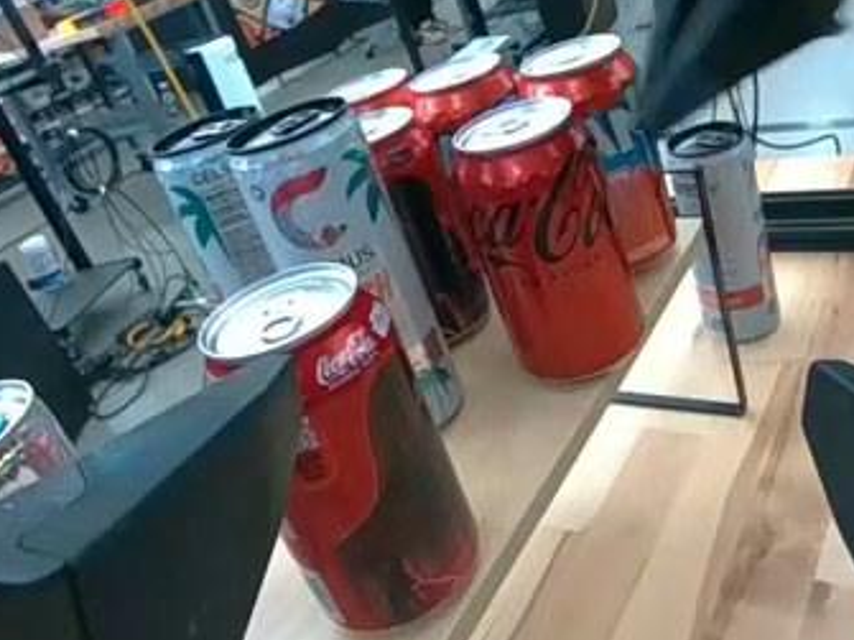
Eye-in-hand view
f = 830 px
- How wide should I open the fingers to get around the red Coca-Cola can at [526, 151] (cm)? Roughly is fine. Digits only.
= 6
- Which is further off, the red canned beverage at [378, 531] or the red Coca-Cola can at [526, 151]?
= red Coca-Cola can
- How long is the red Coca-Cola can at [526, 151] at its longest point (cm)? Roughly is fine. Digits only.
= 13
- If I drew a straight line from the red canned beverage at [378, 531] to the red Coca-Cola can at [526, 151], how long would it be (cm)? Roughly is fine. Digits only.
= 16
